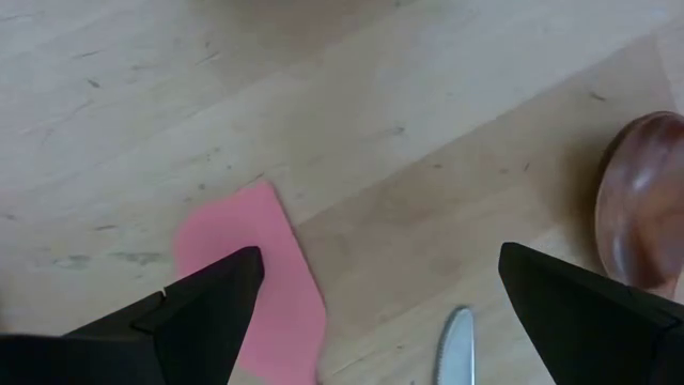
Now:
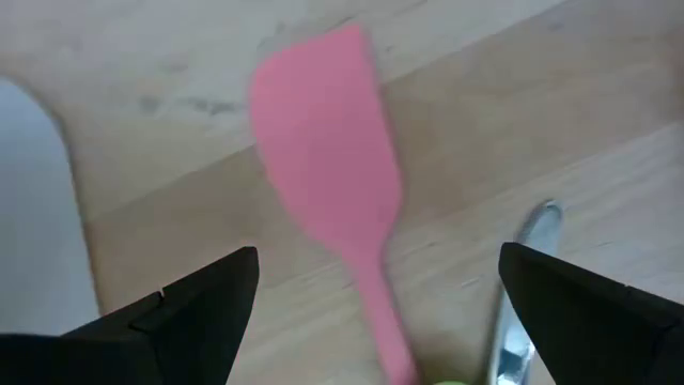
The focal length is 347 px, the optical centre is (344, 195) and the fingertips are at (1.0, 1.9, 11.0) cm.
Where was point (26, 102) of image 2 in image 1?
out of view
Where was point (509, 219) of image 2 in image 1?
[428, 327]
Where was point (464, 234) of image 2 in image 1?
[389, 346]
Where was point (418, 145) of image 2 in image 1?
[334, 273]
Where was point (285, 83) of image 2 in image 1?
[210, 231]
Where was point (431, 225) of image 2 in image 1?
[357, 341]
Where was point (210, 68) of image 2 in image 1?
[136, 223]
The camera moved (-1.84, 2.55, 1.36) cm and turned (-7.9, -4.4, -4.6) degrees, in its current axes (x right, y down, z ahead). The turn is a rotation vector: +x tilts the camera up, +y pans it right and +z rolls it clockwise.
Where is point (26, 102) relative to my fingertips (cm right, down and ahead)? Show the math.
In image 1: out of view, so can't triangulate
Depth by eye ~ 9.6 cm
Right of the camera = (x - centre x) * depth / focal length = (26 - 344) * 9.6 / 347 = -8.8 cm
Down from the camera = (y - centre y) * depth / focal length = (102 - 195) * 9.6 / 347 = -2.6 cm
Offset = (right, down, depth) - fingertips = (-8.8, -2.6, 9.6) - (1.0, 1.9, 11.0) = (-9.8, -4.5, -1.4) cm
Between the fingers? no
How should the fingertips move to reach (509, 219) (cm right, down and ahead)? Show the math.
In image 1: (428, 327)
Lens distortion: small
With the camera's turn undone = (428, 327) rotated by (7.9, 4.4, 4.6) degrees = (444, 284)
Parallax in x = 444 - 509 = -65 px
Pixels from centre = 444 - 344 = 100 px
Depth = (focal length * move right - pixels from centre * move ahead) / parallax = (347 * (-1.84) - 100 * 1.36) / (-65) = (-638.48 - 136) / (-65) = -774.48 / (-65) = 11.9 cm
Right of the camera = (x - centre x) * depth / focal length = (509 - 344) * 11.9 / 347 = 5.7 cm
Down from the camera = (y - centre y) * depth / focal length = (219 - 195) * 11.9 / 347 = 0.8 cm
Offset = (right, down, depth) - fingertips = (5.7, 0.8, 11.9) - (1.0, 1.9, 11.0) = (4.7, -1.1, 0.9) cm
Between the fingers? maybe
